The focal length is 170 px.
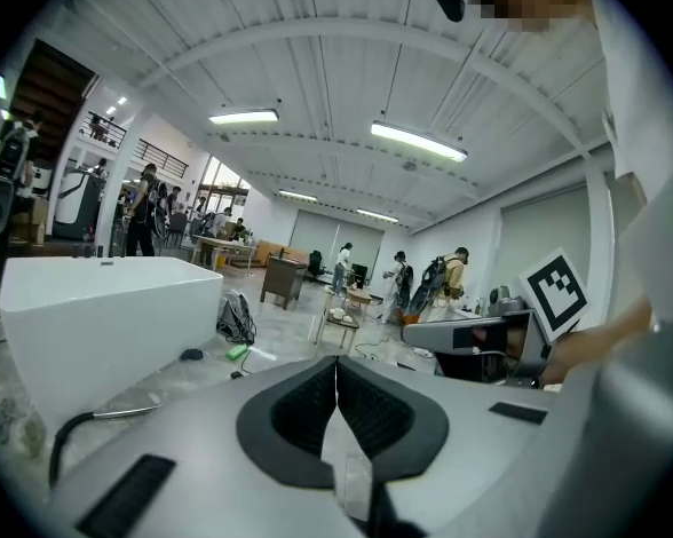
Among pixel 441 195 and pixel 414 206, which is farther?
pixel 414 206

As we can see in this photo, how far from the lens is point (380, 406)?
0.065 metres

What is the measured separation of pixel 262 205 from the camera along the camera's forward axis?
15.592ft

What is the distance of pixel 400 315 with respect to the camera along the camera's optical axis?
3.485 m

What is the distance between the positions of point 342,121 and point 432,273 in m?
2.387

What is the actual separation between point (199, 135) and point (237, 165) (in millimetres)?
1369

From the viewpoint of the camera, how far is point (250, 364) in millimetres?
1171

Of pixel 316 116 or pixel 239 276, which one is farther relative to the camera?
pixel 239 276

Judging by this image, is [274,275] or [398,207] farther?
[398,207]

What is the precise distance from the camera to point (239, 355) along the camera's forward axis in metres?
1.214

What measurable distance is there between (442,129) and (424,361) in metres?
3.005

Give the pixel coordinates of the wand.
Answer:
(124,411)

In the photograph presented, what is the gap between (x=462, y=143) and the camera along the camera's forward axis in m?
1.713

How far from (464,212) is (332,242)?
3276 mm

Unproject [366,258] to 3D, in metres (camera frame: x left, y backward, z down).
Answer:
(-0.833, -4.711, -0.300)

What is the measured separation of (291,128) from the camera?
2.364 meters

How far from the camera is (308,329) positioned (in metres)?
2.155

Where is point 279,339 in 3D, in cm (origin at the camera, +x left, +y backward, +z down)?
(59.7, -170.2, 74.5)
